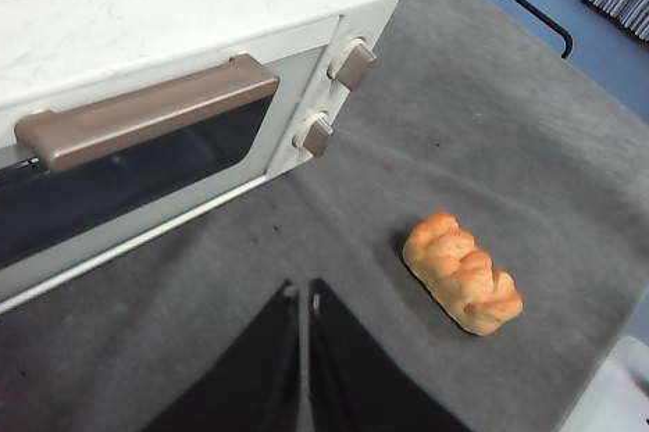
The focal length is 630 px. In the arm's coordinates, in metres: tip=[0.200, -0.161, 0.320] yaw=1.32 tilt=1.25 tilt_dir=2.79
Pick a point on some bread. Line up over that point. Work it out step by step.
Bread: pixel (478, 293)
Going straight down, the gripper lands: below the image
Error right in the image ≈ 0.220 m
Error up in the image ≈ 0.235 m
Image right, in the arm's axes = (cos(yaw), sin(yaw)) = (cos(1.32), sin(1.32)) = (0.248, 0.969)
Image up, in the arm's axes = (-sin(yaw), cos(yaw)) = (-0.969, 0.248)
Move = error right × image right + error up × image up = 0.220 × (0.248, 0.969) + 0.235 × (-0.969, 0.248) = (-0.173, 0.271) m
Target = tip + move = (0.200, -0.161) + (-0.173, 0.271) = (0.027, 0.110) m
Distance to move = √((-0.173)² + 0.271²) = 0.322 m
Already lined up (within 0.02 m)? 0.322 ≥ 0.02, so no
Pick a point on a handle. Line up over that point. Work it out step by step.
Handle: pixel (67, 139)
Going straight down, the gripper lands: below the image
Error right in the image ≈ -0.078 m
Error up in the image ≈ 0.131 m
Image right, in the arm's axes = (cos(yaw), sin(yaw)) = (cos(1.32), sin(1.32)) = (0.248, 0.969)
Image up, in the arm's axes = (-sin(yaw), cos(yaw)) = (-0.969, 0.248)
Move = error right × image right + error up × image up = -0.078 × (0.248, 0.969) + 0.131 × (-0.969, 0.248) = (-0.146, -0.043) m
Target = tip + move = (0.200, -0.161) + (-0.146, -0.043) = (0.054, -0.204) m
Distance to move = √((-0.146)² + (-0.043)²) = 0.152 m
Already lined up (within 0.02 m)? 0.152 ≥ 0.02, so no
